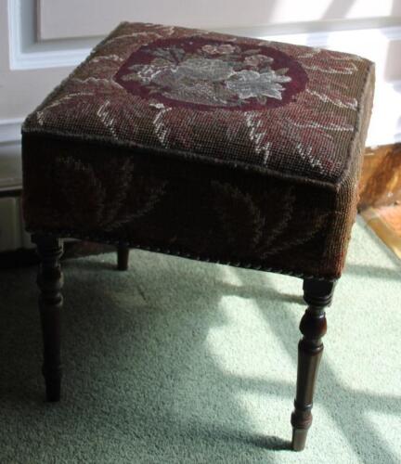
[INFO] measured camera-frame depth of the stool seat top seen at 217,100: 154 centimetres
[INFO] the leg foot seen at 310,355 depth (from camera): 156 centimetres
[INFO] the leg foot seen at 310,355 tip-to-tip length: 21 centimetres
